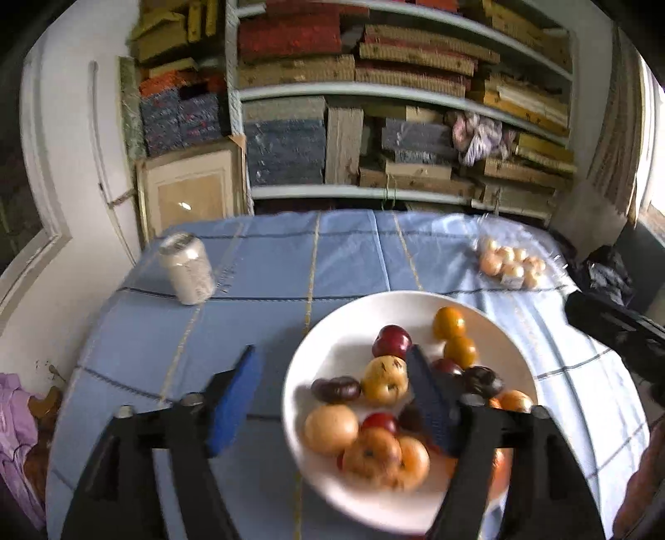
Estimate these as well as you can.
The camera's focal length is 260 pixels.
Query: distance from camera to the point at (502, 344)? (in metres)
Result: 0.241 metres
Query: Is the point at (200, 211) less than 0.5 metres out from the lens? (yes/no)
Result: no
